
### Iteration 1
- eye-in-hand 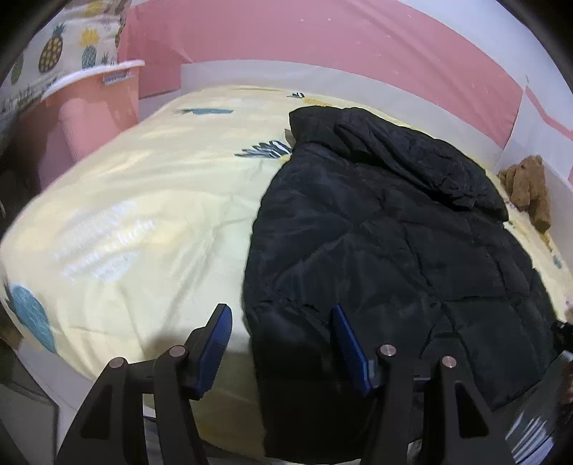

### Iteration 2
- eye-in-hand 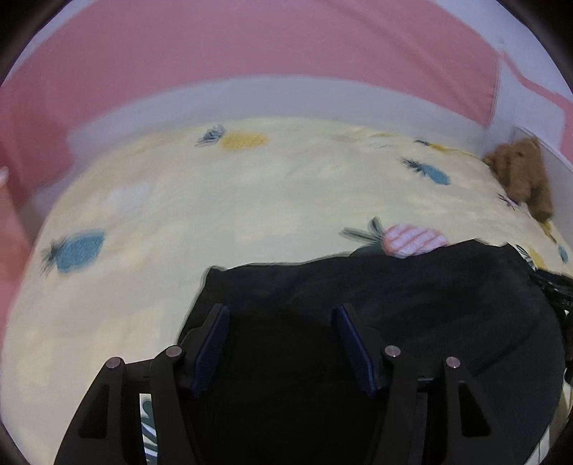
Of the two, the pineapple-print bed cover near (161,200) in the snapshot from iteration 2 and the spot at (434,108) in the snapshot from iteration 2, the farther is the spot at (434,108) in the snapshot from iteration 2.
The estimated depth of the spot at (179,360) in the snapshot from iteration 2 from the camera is 0.067 m.
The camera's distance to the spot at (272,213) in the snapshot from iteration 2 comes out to 0.305 m.
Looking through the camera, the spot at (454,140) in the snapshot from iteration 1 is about 0.734 m away.
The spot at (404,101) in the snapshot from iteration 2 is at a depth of 0.515 m.
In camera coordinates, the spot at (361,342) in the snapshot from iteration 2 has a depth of 0.078 m.
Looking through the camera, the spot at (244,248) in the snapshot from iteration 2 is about 0.258 m away.
